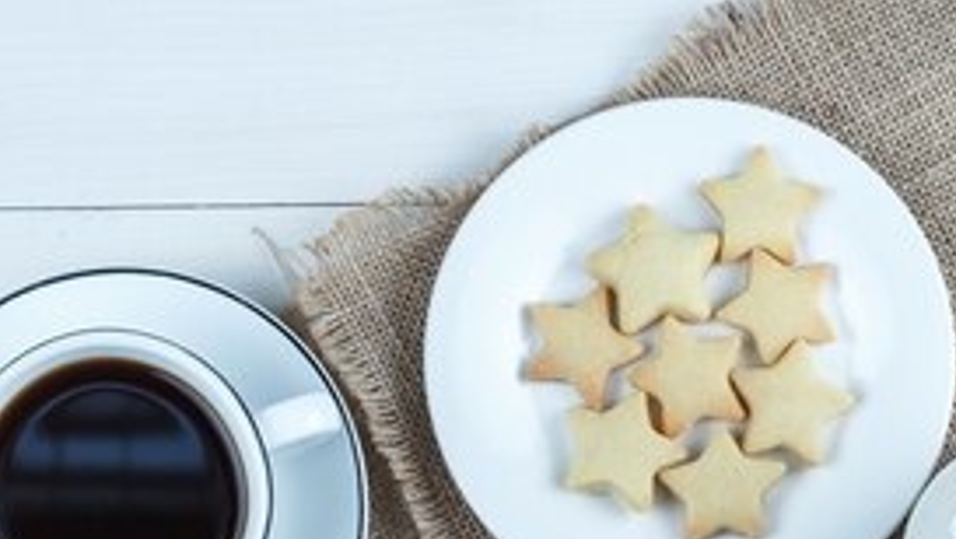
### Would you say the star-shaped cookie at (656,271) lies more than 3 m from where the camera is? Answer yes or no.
No

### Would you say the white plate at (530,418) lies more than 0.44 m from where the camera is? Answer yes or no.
Yes

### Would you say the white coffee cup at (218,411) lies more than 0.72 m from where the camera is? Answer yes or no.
Yes

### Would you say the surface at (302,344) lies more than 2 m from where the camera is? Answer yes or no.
No

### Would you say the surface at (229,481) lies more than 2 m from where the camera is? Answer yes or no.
No

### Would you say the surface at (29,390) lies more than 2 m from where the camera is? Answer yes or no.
No

